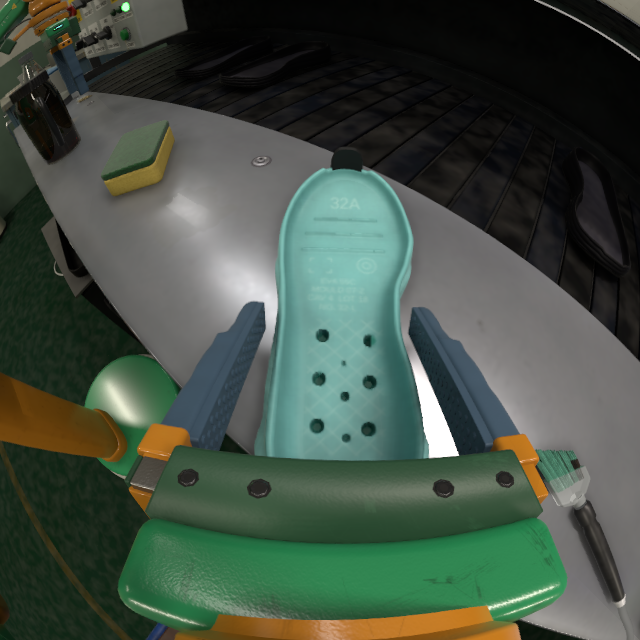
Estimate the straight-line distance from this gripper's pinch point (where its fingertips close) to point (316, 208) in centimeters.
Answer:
9.9

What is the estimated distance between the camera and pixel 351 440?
14.6 cm

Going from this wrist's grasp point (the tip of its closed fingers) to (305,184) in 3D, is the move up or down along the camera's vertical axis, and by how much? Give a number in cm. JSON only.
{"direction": "up", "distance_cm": 10.0}

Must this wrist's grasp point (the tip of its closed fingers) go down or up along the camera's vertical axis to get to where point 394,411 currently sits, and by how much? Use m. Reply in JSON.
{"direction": "down", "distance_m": 0.049}

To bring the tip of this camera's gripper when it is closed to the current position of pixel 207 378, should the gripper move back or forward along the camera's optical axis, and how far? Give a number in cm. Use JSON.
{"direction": "back", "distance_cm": 6.8}

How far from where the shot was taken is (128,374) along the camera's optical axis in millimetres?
742

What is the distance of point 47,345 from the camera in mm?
984

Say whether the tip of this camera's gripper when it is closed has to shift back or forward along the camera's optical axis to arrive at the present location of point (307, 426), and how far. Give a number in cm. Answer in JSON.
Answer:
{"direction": "back", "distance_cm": 1.9}

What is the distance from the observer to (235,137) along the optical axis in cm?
29.5

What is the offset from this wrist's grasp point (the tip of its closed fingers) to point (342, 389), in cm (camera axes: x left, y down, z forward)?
(-0.2, 3.8, -0.9)

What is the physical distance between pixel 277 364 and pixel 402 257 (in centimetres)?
11.1

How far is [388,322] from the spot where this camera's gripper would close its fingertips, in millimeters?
29

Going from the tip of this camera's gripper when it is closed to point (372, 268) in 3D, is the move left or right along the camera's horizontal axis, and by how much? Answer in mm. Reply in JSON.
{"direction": "right", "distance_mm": 24}

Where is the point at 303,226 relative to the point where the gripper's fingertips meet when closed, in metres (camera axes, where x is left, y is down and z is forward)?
(0.022, -0.067, 0.046)

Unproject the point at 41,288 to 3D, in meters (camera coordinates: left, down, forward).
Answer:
(1.461, -0.165, 1.120)

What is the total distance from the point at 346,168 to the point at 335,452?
197mm

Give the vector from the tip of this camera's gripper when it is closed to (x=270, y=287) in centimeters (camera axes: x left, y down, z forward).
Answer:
(4.4, -2.1, 3.7)

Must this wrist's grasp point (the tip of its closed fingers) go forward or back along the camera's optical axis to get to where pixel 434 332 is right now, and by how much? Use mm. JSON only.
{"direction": "back", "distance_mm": 33}

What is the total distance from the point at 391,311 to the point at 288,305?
0.192 feet

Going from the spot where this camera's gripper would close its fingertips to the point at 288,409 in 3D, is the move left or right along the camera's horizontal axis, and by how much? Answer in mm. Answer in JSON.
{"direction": "left", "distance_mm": 26}
